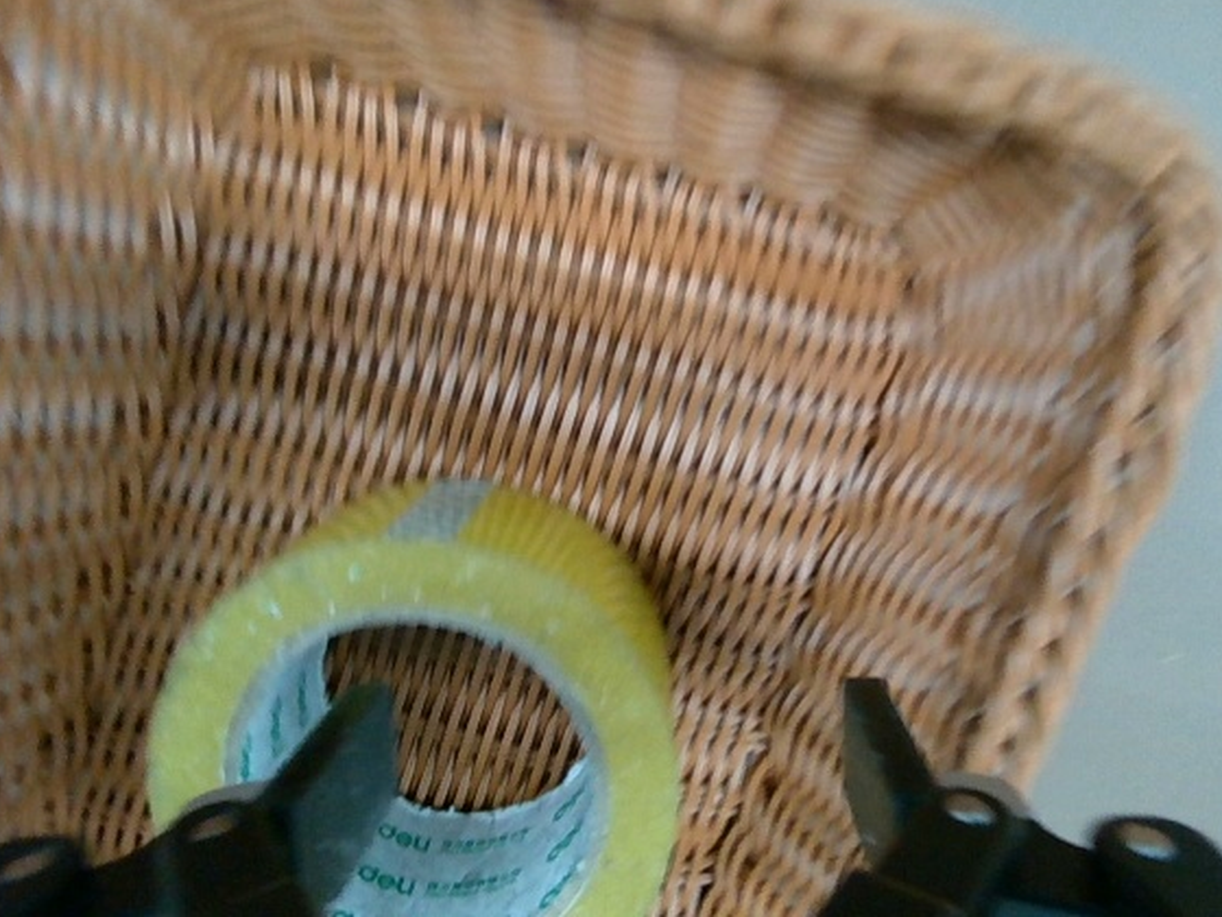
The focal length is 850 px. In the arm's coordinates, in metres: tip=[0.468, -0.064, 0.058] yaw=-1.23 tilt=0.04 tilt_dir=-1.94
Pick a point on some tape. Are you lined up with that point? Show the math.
Tape: at (609, 632)
Spot straight below the gripper: (617, 694)
Offset right in the image: about -0.002 m
Offset up in the image: about 0.012 m
Image right, in the arm's axes = (cos(yaw), sin(yaw)) = (cos(-1.23), sin(-1.23)) = (0.334, -0.942)
Image up, in the arm's axes = (-sin(yaw), cos(yaw)) = (0.942, 0.334)
Move = offset right * image right + offset up * image up = -0.002 * (0.334, -0.942) + 0.012 * (0.942, 0.334) = (0.011, 0.006) m
New position = tip + move = (0.468, -0.064) + (0.011, 0.006) = (0.479, -0.058) m
Distance to move = sqrt(0.011^2 + 0.006^2) = 0.013 m
Lined up (within 0.02 m)? 0.013 < 0.02, so yes
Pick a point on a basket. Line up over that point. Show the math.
Basket: at (627, 370)
Spot straight below the gripper: (617, 694)
Offset right in the image: about 0.003 m
Offset up in the image: about 0.058 m
Image right, in the arm's axes = (cos(yaw), sin(yaw)) = (cos(-1.23), sin(-1.23)) = (0.334, -0.942)
Image up, in the arm's axes = (-sin(yaw), cos(yaw)) = (0.942, 0.334)
Move = offset right * image right + offset up * image up = 0.003 * (0.334, -0.942) + 0.058 * (0.942, 0.334) = (0.056, 0.017) m
New position = tip + move = (0.468, -0.064) + (0.056, 0.017) = (0.524, -0.047) m
Distance to move = sqrt(0.056^2 + 0.017^2) = 0.059 m
Lined up before moving (within 0.02 m)? 0.059 >= 0.02, so no
